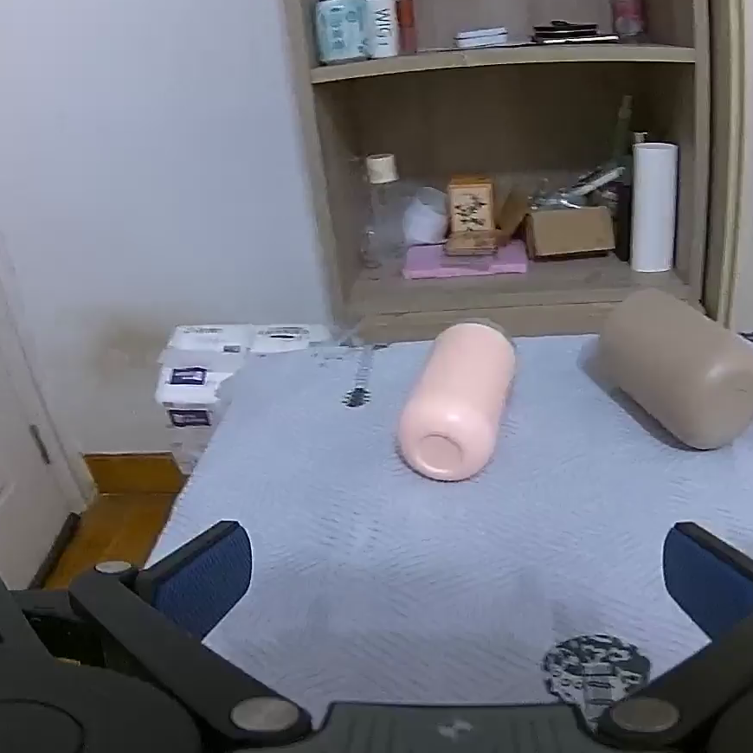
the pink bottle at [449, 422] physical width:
5.3 centimeters.
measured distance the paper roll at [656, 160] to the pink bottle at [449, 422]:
57.5 centimeters.
